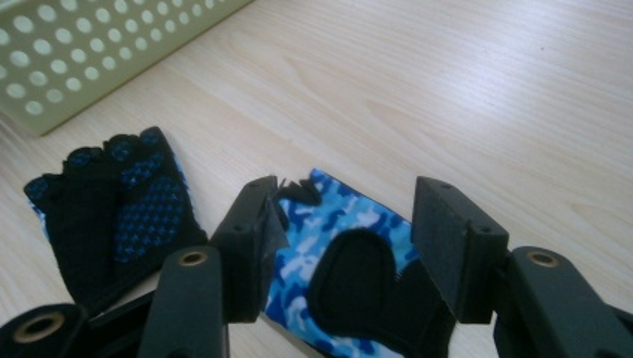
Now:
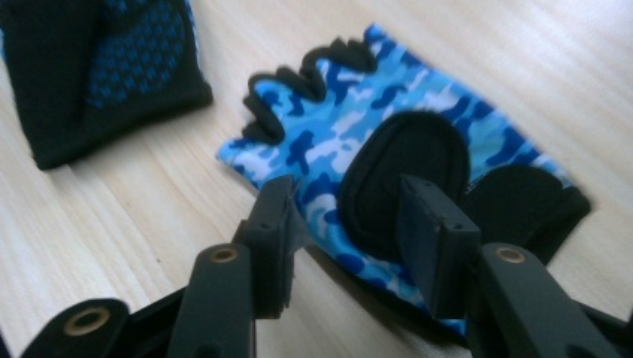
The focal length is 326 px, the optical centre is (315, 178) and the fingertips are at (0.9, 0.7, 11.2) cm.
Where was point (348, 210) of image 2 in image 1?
[315, 305]
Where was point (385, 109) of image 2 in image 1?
[332, 230]
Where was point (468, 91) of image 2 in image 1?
[384, 209]
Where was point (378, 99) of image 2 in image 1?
[326, 223]
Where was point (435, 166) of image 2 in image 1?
[372, 264]
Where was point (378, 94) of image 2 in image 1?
[325, 220]
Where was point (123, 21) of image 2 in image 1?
[135, 193]
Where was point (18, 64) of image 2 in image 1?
[61, 240]
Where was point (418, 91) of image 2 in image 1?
[352, 214]
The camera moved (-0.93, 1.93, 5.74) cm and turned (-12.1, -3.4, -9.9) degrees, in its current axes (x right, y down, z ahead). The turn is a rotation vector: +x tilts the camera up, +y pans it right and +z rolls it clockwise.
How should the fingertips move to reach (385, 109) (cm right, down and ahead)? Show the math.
Match in image 1: (332, 230)
Lens distortion: small
With the camera's turn undone = (332, 230) rotated by (12.1, 3.4, 9.9) degrees = (348, 165)
Disparity in y = 165 - 109 = 56 px
Pixels from centre = 165 - 178 = -13 px
Depth = (focal length · move down - pixels from centre · move ahead) / disparity = (326 · 1.93 - (-13) · 5.74) / 56 = (629.18 - (-74.62)) / 56 = 703.8 / 56 = 12.6 cm
Right of the camera = (x - centre x) · depth / focal length = (385 - 315) · 12.6 / 326 = 2.7 cm
Down from the camera = (y - centre y) · depth / focal length = (109 - 178) · 12.6 / 326 = -2.7 cm
From the fingertips = (right, down, depth) - fingertips = (2.7, -2.7, 12.6) - (0.9, 0.7, 11.2) = (1.8, -3.4, 1.4) cm
Between the fingers? no
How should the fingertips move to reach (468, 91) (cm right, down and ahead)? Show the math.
Match in image 1: (384, 209)
Lens distortion: small
With the camera's turn undone = (384, 209) rotated by (12.1, 3.4, 9.9) degrees = (404, 153)
Disparity in x = 404 - 468 = -64 px
Pixels from centre = 404 - 315 = 89 px
Depth = (focal length · move right - pixels from centre · move ahead) / disparity = (326 · (-0.93) - 89 · 5.74) / (-64) = (-303.18 - 510.86) / (-64) = -814.04 / (-64) = 12.7 cm
Right of the camera = (x - centre x) · depth / focal length = (468 - 315) · 12.7 / 326 = 6.0 cm
Down from the camera = (y - centre y) · depth / focal length = (91 - 178) · 12.7 / 326 = -3.4 cm
From the fingertips = (right, down, depth) - fingertips = (6.0, -3.4, 12.7) - (0.9, 0.7, 11.2) = (5.1, -4.1, 1.5) cm
Between the fingers? no
